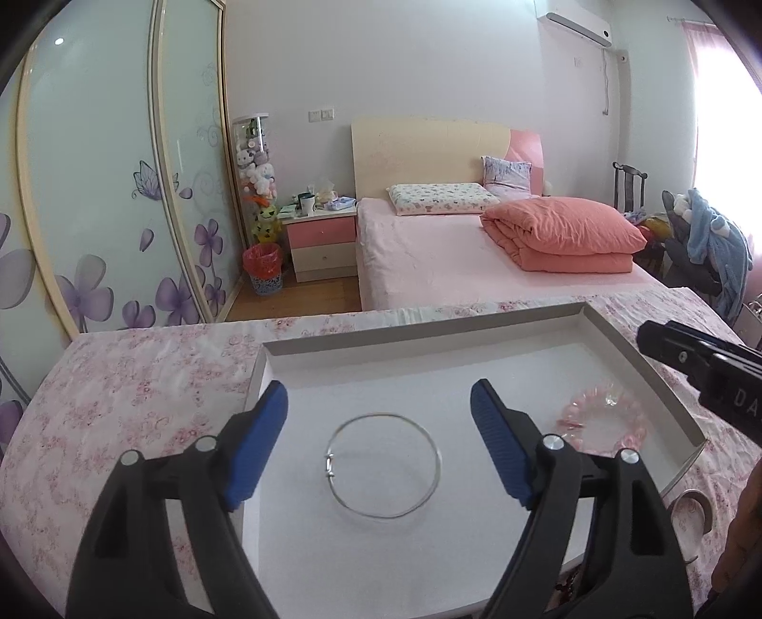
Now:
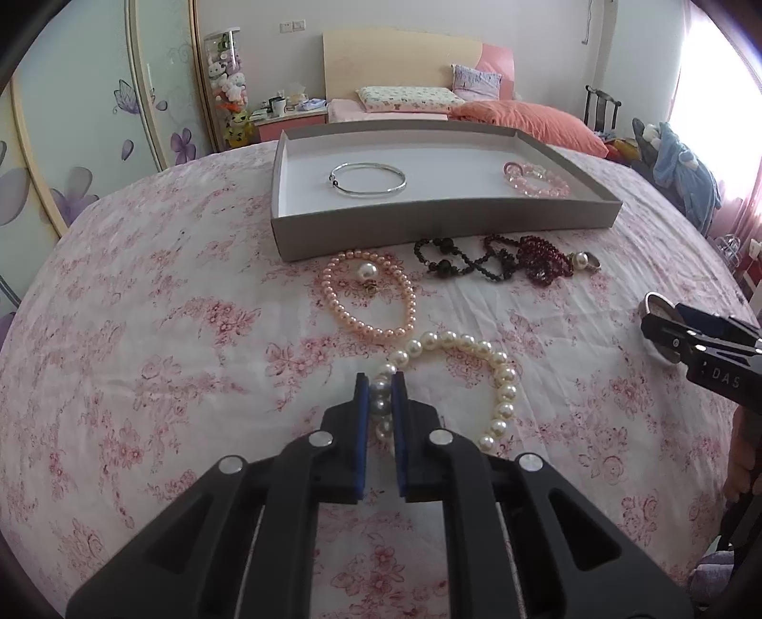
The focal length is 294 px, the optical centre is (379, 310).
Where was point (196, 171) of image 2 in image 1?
[174, 355]
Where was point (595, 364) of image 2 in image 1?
out of view
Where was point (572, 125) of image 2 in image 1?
[610, 219]
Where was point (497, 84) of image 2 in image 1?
[528, 174]
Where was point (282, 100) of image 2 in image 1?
[311, 197]
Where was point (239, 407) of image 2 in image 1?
out of view
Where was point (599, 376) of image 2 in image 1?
out of view
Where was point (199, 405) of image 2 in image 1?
out of view
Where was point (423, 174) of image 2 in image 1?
[458, 448]
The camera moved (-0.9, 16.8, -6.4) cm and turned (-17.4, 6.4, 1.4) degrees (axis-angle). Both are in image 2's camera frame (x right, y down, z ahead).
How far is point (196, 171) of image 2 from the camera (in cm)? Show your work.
Match in image 1: (174, 355)
Lens distortion: too large to triangulate
Estimated depth ≈ 30.4 cm
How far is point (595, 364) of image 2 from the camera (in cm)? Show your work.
Match in image 1: out of view, so can't triangulate
Estimated depth ≈ 13.6 cm
